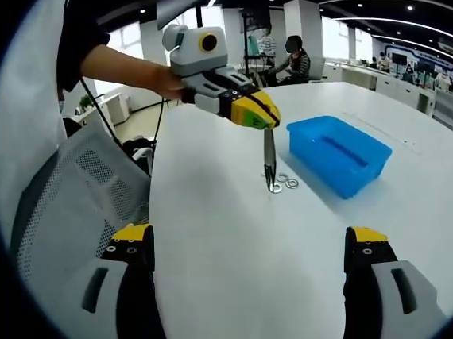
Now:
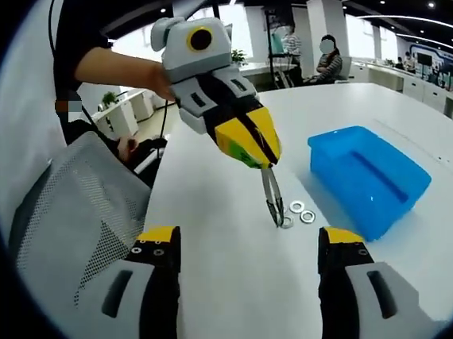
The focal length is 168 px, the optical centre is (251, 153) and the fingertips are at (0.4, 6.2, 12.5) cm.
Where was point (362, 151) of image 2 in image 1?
[331, 135]
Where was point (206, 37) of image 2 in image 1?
[213, 41]
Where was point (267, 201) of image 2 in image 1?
[265, 165]
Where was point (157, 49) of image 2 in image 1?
[169, 49]
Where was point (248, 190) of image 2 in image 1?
[241, 168]
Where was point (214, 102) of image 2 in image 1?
[224, 88]
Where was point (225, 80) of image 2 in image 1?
[225, 75]
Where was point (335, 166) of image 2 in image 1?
[311, 146]
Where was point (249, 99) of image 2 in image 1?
[250, 86]
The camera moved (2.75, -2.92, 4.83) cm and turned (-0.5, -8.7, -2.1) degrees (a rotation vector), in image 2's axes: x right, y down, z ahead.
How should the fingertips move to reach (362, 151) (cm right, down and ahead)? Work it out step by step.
Match in image 1: (331, 135)
Lens distortion: too large to triangulate
Estimated depth ≈ 25.1 cm
Right of the camera ≈ 19.6 cm
Down from the camera ≈ -0.4 cm
Offset = (right, down, depth) - fingertips = (19.6, -0.4, 25.1) - (0.4, 6.2, 12.5) = (19.2, -6.6, 12.6) cm
Is that point where the fingertips would close? no
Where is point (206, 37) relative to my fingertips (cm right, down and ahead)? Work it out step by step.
Match in image 1: (213, 41)
Lens distortion: large, but it has little effect on this depth
Corrected for the turn = (213, 41) rotated by (0.5, 8.7, 2.1) degrees = (243, 40)
Disparity in x = 243 - 206 = 37 px
Pixels from centre = 243 - 251 = -8 px
Depth = (focal length · move right - pixels from centre · move ahead) / disparity = (168 · 2.75 - (-8) · 4.83) / 37 = (462 - (-38.64)) / 37 = 500.64 / 37 = 13.5 cm
Right of the camera ≈ -4.5 cm
Down from the camera ≈ -11.6 cm
Offset = (right, down, depth) - fingertips = (-4.5, -11.6, 13.5) - (0.4, 6.2, 12.5) = (-4.9, -17.8, 1.0) cm
Is that point where the fingertips would close? no
